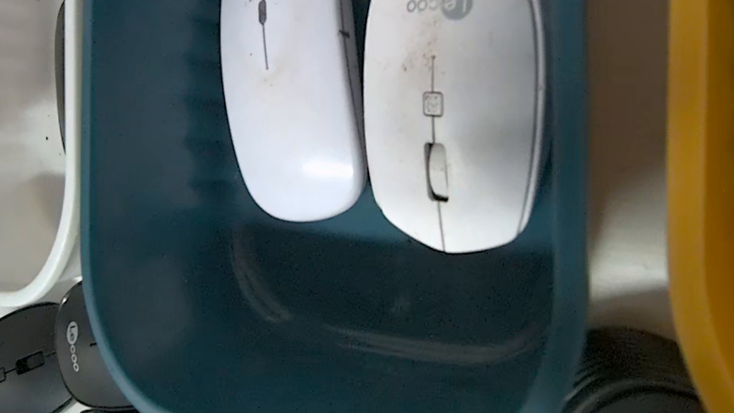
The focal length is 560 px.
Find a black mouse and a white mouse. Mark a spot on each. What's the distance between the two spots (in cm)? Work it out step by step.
Black mouse: at (85, 369), depth ≈ 25.0 cm
White mouse: at (289, 65), depth ≈ 19.4 cm
Offset in the image plane ≈ 15.5 cm
Depth offset = 25.0 - 19.4 = 5.6 cm
Total distance = √(offset in the image plane² + depth offset²) = √(15.5² + 5.6²) = 16.5 cm
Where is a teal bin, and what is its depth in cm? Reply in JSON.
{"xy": [344, 355], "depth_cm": 19.4}
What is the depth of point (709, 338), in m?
0.093
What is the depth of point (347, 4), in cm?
19.6
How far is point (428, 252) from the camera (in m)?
0.189
